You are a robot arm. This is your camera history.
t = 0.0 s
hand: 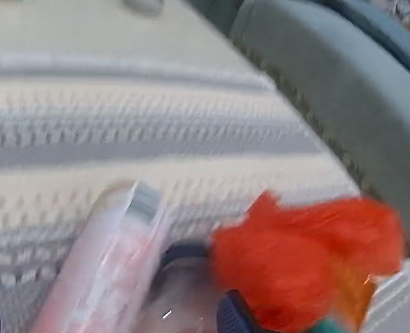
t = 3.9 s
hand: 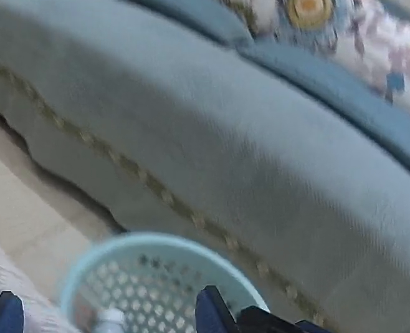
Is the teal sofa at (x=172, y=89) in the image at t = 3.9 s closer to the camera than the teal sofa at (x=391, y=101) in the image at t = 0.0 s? Yes.
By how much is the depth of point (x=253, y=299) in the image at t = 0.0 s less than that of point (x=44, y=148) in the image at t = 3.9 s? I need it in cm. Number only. 75.1
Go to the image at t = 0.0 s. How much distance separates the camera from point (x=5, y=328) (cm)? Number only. 17.2
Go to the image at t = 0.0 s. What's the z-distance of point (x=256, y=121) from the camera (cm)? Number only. 46.3
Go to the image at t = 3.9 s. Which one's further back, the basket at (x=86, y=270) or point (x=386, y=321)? point (x=386, y=321)
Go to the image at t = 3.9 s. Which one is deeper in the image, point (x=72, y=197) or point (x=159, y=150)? point (x=72, y=197)
